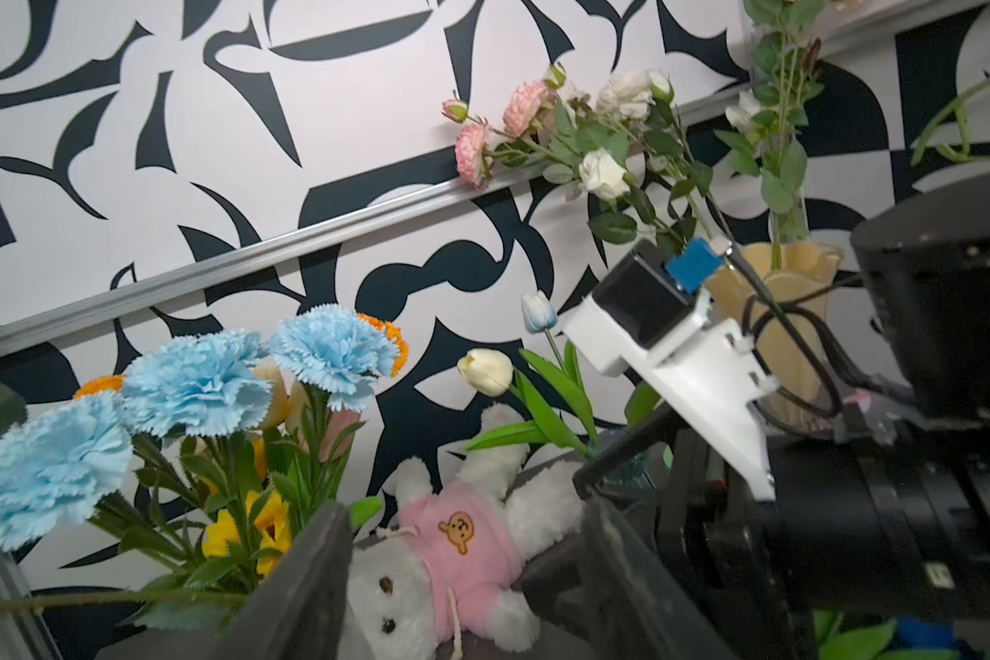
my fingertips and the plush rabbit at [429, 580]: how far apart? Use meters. 0.42
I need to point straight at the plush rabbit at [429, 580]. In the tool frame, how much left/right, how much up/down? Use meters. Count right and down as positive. -0.03, 0.36
